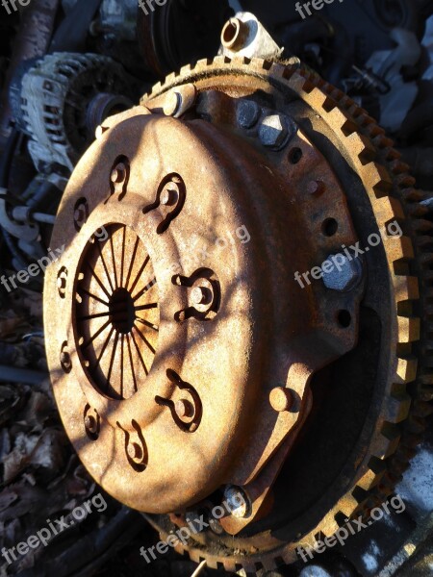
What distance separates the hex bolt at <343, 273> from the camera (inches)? About 14.5 in
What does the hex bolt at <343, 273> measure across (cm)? About 1.9 cm
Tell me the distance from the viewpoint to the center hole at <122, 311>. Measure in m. About 0.441 m
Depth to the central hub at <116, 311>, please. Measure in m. About 0.440 m
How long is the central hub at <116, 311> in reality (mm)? About 97 mm
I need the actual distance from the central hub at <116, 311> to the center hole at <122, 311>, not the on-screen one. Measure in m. About 0.003 m
